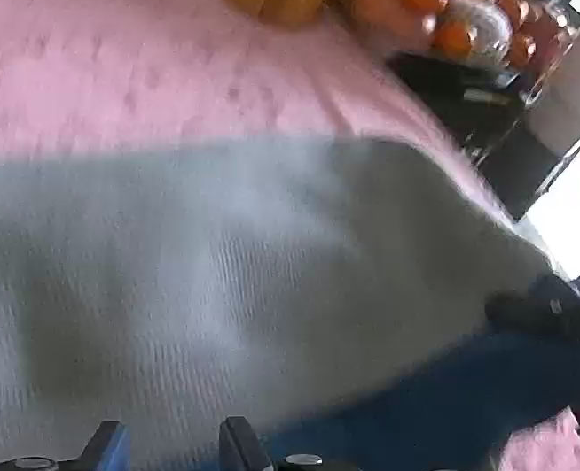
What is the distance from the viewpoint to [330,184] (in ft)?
1.182

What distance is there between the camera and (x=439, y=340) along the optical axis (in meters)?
0.319

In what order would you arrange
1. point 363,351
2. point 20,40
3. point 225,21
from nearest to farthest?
1. point 363,351
2. point 20,40
3. point 225,21

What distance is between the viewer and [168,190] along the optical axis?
0.277m

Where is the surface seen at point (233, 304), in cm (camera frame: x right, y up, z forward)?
(-2.2, -2.8, 26.3)

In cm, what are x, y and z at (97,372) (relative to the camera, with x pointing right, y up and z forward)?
(-6.5, -4.7, 21.4)

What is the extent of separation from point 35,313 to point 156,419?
0.056 m

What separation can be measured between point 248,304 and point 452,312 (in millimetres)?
121

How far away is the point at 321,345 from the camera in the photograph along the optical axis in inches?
11.12

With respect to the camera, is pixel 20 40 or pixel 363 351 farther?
pixel 20 40

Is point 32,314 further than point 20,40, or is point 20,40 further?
point 20,40

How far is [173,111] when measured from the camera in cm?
40.0

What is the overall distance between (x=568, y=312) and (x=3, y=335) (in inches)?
8.76

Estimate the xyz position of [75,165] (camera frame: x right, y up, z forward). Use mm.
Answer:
(-90, 31, 270)

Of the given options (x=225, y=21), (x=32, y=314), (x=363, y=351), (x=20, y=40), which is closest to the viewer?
(x=32, y=314)

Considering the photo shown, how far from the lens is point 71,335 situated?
21.6cm

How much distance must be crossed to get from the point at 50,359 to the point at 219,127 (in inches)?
9.18

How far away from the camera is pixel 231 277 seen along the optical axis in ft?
0.883

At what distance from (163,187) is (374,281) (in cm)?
11.5

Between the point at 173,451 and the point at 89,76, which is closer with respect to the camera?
the point at 173,451

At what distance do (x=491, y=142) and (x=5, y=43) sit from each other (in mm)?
522

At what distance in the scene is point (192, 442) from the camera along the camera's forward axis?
0.223 m

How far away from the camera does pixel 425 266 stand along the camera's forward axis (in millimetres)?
349
